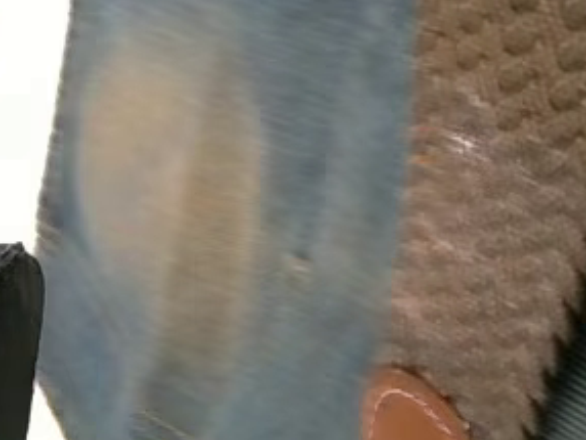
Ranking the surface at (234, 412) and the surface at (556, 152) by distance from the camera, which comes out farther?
the surface at (234, 412)
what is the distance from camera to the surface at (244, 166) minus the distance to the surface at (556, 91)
4.3 in
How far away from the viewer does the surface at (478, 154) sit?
4.4 in
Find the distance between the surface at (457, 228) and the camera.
4.6 in
